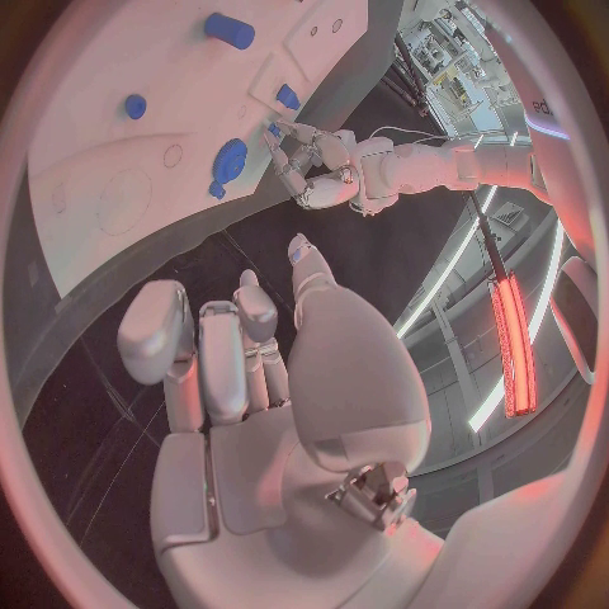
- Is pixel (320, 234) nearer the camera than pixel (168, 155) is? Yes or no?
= no
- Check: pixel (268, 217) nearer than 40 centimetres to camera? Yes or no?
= no
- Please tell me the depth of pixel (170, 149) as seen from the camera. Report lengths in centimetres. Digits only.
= 11.9
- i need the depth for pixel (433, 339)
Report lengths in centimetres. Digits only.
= 221.6
